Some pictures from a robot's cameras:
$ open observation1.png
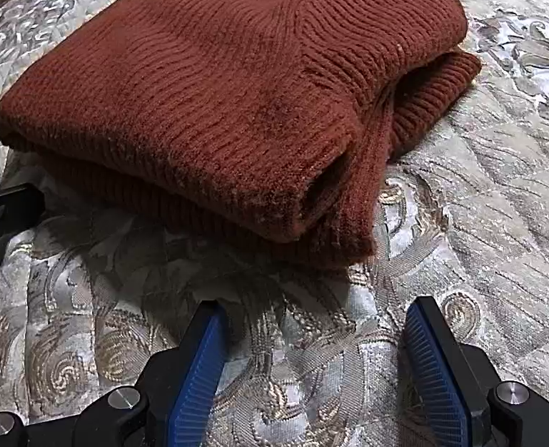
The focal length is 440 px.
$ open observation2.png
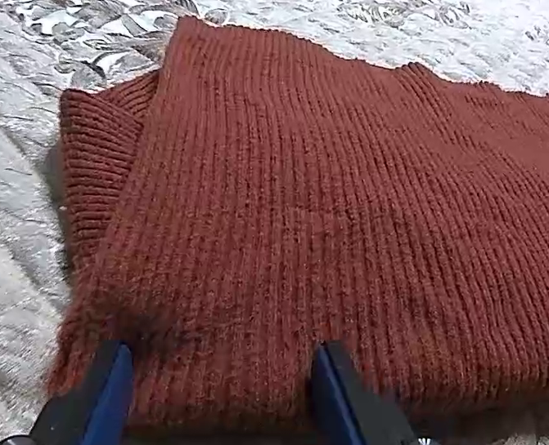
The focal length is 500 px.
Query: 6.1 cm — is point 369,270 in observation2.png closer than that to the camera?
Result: No
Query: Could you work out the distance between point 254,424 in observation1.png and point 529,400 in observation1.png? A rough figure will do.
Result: ~7 cm
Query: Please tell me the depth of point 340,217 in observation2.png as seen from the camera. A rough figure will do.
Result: ~16 cm
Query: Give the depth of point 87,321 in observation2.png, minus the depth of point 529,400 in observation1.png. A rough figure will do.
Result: 5 cm
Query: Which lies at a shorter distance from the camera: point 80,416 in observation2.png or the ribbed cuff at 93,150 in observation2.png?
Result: Point 80,416 in observation2.png
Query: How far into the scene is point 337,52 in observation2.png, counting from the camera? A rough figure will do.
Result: ~30 cm
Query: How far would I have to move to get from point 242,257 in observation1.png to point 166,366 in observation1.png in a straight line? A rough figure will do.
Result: ~6 cm
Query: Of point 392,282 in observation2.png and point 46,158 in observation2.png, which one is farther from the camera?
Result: Point 46,158 in observation2.png
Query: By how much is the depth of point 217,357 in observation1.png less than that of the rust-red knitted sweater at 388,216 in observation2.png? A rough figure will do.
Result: 5 cm
